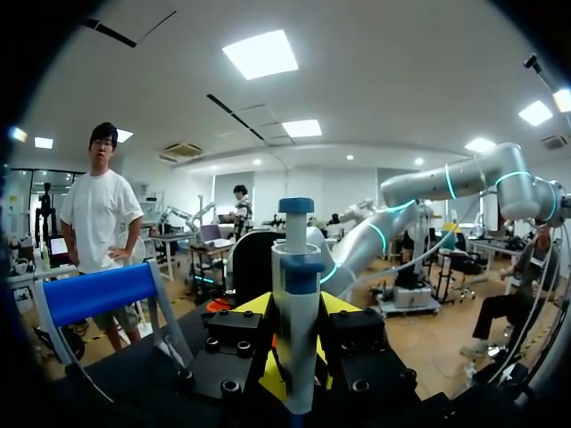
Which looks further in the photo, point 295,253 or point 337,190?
point 337,190

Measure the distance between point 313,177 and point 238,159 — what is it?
217.2 centimetres

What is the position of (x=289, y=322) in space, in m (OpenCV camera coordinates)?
(-0.003, 0.051, 0.088)

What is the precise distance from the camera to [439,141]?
2695 millimetres

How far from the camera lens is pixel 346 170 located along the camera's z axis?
5.118 m

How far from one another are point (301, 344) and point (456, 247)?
291.9cm

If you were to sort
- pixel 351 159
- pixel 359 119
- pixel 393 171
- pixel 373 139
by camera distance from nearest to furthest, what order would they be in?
pixel 359 119, pixel 373 139, pixel 351 159, pixel 393 171

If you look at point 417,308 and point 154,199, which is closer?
point 417,308

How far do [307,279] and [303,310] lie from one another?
0.057 ft

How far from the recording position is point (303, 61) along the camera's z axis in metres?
1.352

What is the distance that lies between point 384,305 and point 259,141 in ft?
11.826

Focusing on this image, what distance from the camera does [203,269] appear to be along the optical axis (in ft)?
8.020

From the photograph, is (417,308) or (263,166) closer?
(417,308)

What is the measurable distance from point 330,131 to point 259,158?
200.8 centimetres

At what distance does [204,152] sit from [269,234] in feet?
15.321

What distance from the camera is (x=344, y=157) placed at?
4.274 meters

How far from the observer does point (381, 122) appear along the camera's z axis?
8.389 ft

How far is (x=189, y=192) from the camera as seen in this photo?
5305 mm

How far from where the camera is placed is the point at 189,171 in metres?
5.195

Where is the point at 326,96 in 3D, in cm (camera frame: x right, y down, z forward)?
(41.5, -162.6, 201.8)

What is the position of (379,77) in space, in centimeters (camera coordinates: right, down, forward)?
(92.9, -160.0, 145.4)

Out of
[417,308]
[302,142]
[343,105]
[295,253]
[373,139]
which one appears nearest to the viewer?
[295,253]

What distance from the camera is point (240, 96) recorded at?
6.399ft
